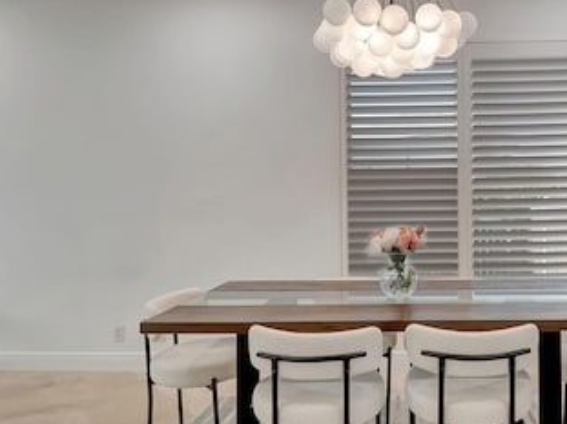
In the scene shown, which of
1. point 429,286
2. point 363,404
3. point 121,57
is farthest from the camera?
point 121,57

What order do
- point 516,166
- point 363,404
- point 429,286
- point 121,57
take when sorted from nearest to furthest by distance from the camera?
point 363,404, point 429,286, point 516,166, point 121,57

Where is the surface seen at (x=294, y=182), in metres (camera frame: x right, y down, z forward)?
(0.11, -0.22, 4.06)

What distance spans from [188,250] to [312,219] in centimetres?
96

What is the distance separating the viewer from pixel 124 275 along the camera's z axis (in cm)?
440

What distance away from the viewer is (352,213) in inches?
157

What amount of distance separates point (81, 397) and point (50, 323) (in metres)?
0.85

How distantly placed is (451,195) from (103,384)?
110 inches

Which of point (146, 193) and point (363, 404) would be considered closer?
point (363, 404)

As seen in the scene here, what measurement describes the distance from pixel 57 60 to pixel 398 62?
2.96m

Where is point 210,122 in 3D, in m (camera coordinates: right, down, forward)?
(-0.51, -0.67, 4.20)

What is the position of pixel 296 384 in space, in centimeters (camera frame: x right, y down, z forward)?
(7, 70, 226)

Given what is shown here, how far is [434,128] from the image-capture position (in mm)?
3796

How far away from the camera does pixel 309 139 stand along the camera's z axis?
402 centimetres

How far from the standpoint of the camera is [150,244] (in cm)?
435

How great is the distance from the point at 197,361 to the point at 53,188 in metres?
2.43

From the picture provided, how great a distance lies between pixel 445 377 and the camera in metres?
2.07

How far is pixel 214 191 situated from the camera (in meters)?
4.22

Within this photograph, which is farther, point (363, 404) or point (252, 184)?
point (252, 184)

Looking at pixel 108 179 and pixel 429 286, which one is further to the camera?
pixel 108 179

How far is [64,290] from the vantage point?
14.9ft

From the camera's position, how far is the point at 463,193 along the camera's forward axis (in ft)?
12.3

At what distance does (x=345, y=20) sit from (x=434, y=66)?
1.63m
